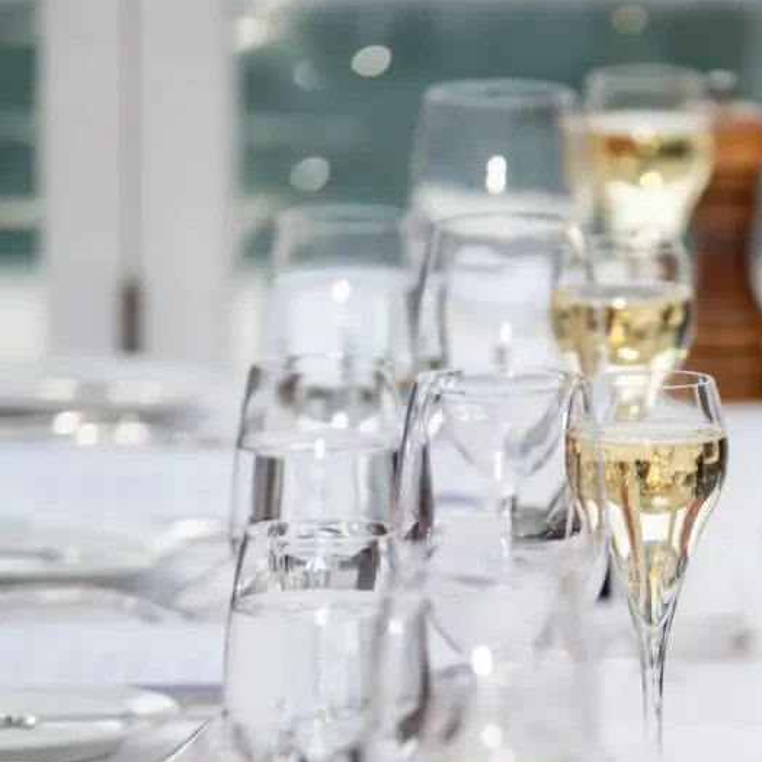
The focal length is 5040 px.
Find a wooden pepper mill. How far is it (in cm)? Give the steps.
Location: (730, 252)
Edge pixels: (729, 399), (733, 76)
Size in pixels = √((733 − 729)² + (399 − 76)²) = 323 px
Physical size ≈ 20.6 cm
Depth = focal length × physical size / size in pixels = 5040 × 20.6 / 323 = 321.4 cm
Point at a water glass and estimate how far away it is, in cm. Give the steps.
Location: (317, 442)
Edge pixels: (237, 544), (378, 361)
Size in pixels = √((378 − 237)² + (544 − 361)²) = 231 px
Physical size ≈ 10.1 cm
Depth = focal length × physical size / size in pixels = 5040 × 10.1 / 231 = 220.4 cm
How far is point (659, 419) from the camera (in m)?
2.04
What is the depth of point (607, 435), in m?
2.05
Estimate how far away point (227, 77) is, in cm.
409.0
